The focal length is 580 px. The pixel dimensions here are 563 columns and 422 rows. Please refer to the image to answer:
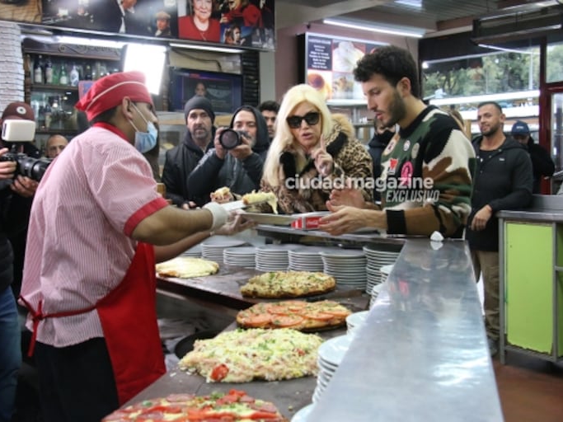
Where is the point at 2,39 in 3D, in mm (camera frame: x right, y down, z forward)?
(-2594, -1593, 5297)

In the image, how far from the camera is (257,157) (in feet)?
13.8

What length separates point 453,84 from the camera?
11480mm

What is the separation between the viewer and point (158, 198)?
6.25 feet

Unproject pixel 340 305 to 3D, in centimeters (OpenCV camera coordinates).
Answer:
(26, 42, 256)

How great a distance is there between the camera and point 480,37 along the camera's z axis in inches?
311

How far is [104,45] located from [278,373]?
219 inches

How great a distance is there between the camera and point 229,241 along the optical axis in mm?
3948

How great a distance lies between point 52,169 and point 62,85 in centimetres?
446

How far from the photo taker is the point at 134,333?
2088 mm

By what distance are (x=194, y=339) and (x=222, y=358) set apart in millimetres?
1057

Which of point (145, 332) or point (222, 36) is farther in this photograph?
point (222, 36)

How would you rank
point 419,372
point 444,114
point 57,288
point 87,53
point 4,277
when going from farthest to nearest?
point 87,53 → point 4,277 → point 444,114 → point 57,288 → point 419,372

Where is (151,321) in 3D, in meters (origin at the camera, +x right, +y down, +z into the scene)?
(-0.50, 0.42, 2.17)

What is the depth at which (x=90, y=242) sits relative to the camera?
196 centimetres

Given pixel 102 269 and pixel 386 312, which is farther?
pixel 102 269

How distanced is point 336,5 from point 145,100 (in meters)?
6.45

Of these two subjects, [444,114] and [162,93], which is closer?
[444,114]

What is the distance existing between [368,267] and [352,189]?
40 cm

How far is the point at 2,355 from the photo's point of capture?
3276 millimetres

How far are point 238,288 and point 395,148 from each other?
43.6 inches

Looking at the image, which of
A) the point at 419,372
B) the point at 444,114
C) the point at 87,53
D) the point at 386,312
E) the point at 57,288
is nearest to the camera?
the point at 419,372

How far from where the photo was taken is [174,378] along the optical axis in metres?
1.81
